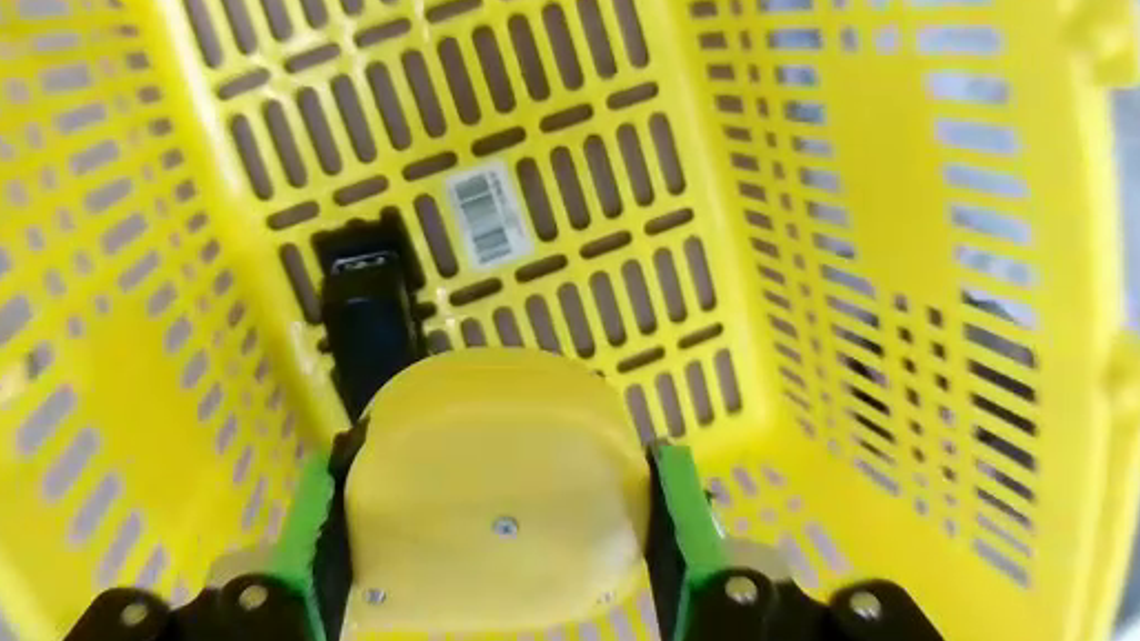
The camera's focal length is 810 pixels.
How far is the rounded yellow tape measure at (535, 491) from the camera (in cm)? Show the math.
Real size ≈ 5.1 cm
Endpoints: (344, 491), (648, 491)
Apparent size = 648 − 344 = 304 px
Distance from the camera = focal length × real size ÷ apparent size = 810 × 5.1 ÷ 304 = 13.6 cm
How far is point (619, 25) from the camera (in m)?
0.274
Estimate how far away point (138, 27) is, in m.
0.253
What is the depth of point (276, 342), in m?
0.292
